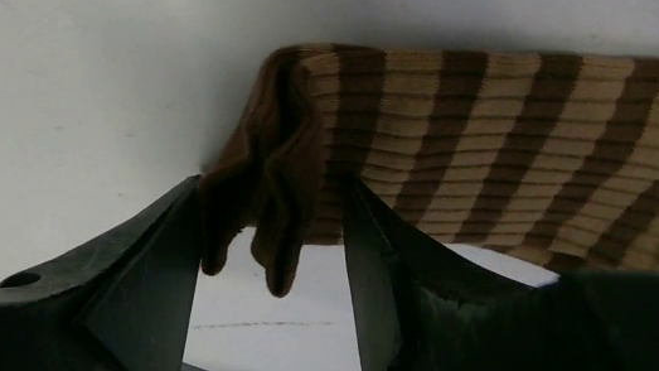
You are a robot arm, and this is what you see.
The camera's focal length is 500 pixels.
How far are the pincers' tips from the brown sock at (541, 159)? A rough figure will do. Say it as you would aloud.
Eight centimetres.
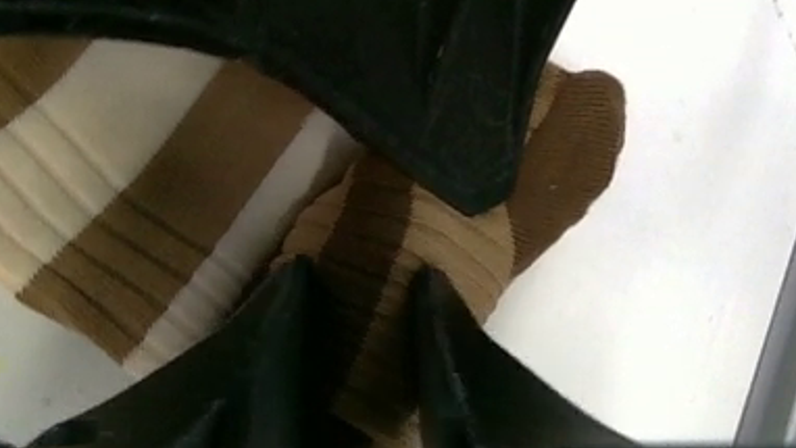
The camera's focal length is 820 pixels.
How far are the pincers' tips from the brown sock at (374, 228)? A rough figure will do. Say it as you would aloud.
One centimetre.
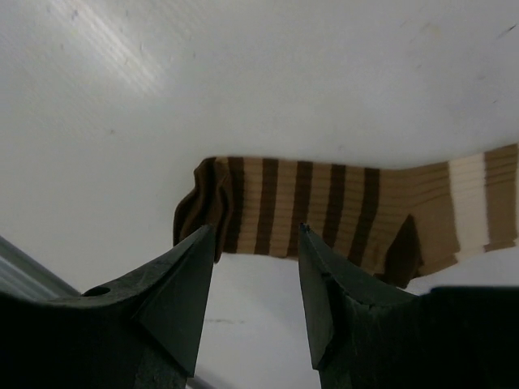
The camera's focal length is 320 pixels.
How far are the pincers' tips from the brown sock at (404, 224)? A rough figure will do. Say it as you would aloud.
Fourteen centimetres.
